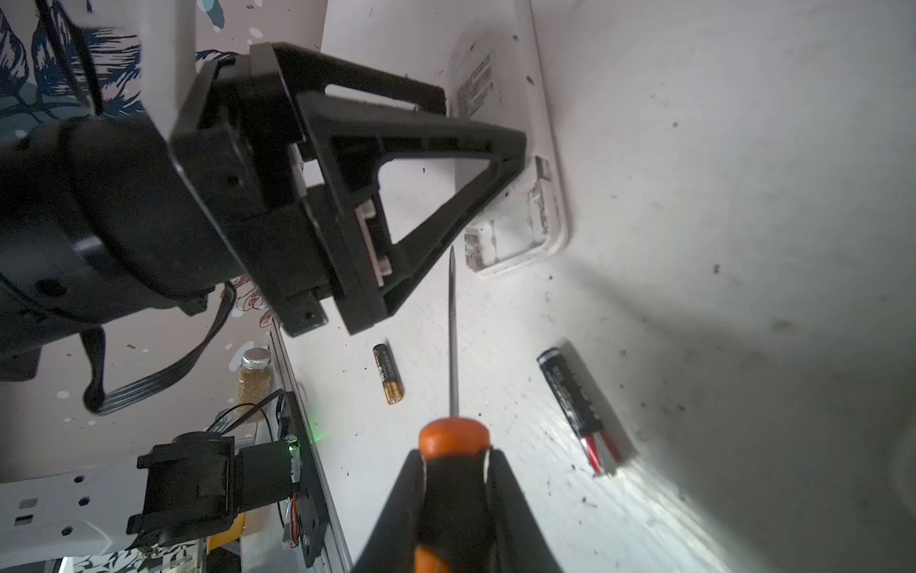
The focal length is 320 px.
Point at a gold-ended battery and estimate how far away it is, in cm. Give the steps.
Position in the image: (388, 373)
Edge pixels: (381, 344), (397, 402)
Size in pixels = √((397 − 381)² + (402 − 344)²) = 60 px
True size ≈ 4.3 cm
Distance from the camera = focal length × true size ÷ size in pixels = 320 × 4.3 ÷ 60 = 22.9 cm
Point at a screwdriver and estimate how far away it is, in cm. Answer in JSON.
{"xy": [453, 436], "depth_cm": 8.4}
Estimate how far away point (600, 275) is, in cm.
11.7
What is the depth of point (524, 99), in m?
0.129
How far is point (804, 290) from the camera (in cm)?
7.7
